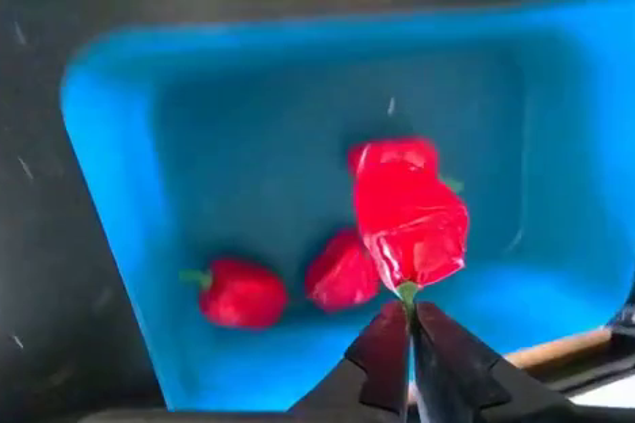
Q1. The small toy pepper located at (x=244, y=296): how wide (cm)? No need to be exact. Tell me briefly.
A1. 3 centimeters, roughly.

